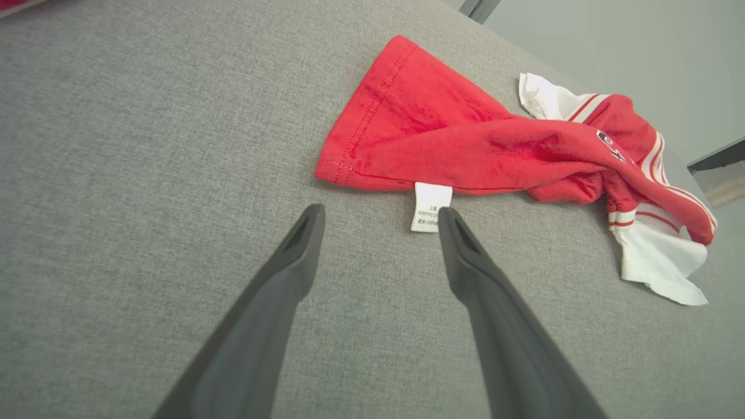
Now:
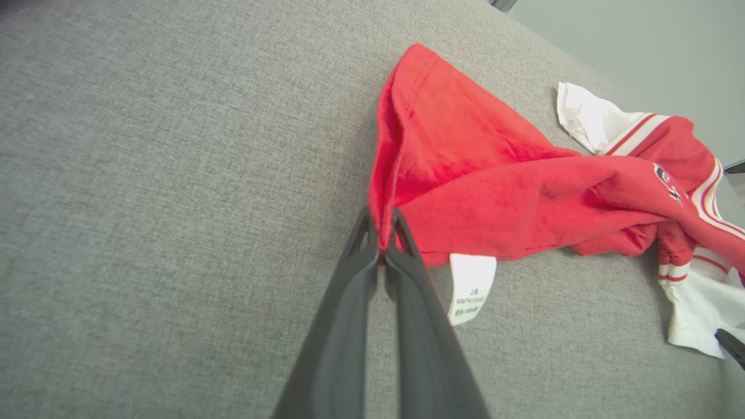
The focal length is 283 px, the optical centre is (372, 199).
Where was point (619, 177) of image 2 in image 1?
[561, 134]
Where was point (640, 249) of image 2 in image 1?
[590, 198]
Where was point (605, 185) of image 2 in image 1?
[550, 141]
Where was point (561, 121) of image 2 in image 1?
[522, 102]
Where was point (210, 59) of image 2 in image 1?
[238, 41]
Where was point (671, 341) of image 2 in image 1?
[624, 277]
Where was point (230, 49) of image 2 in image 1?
[252, 35]
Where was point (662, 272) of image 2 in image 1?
[611, 219]
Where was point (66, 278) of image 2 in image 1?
[135, 189]
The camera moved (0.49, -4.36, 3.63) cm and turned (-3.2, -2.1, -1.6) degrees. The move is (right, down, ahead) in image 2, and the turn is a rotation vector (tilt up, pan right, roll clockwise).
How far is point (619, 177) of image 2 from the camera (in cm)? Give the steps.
In image 1: (561, 134)
Lens distortion: too large to triangulate
Estimated depth: about 16.2 cm
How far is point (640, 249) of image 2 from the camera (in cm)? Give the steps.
In image 1: (590, 198)
Lens distortion: too large to triangulate
Estimated depth: about 18.8 cm
